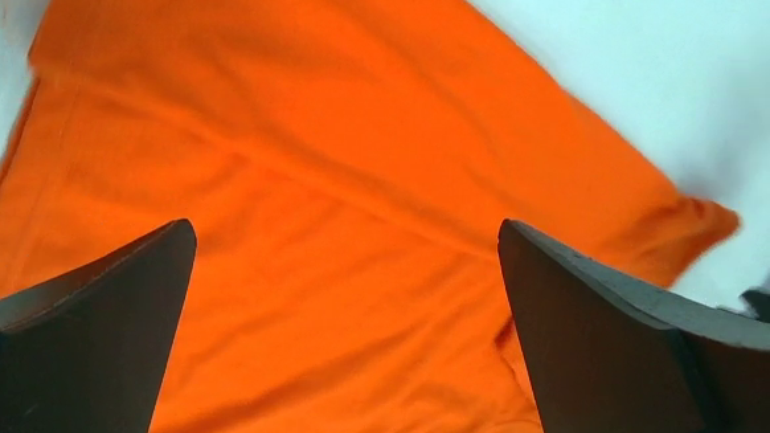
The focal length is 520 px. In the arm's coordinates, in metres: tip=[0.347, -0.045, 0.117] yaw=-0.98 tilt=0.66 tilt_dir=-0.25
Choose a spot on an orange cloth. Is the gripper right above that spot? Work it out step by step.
Orange cloth: at (257, 69)
Where the gripper would land: (228, 118)
Gap right in the image ~ 0.015 m
Gap up in the image ~ 0.020 m
Image right, in the arm's axes = (cos(yaw), sin(yaw)) = (cos(-0.98), sin(-0.98)) = (0.557, -0.830)
Image up, in the arm's axes = (-sin(yaw), cos(yaw)) = (0.830, 0.557)
Move = gap right * image right + gap up * image up = 0.015 * (0.557, -0.830) + 0.020 * (0.830, 0.557) = (0.025, -0.001) m
Goal = tip + move = (0.347, -0.045) + (0.025, -0.001) = (0.372, -0.046) m
Length of the move = sqrt(0.025**2 + (-0.001)**2) = 0.025 m
Lined up (within 0.02 m)? 0.025 >= 0.02, so no
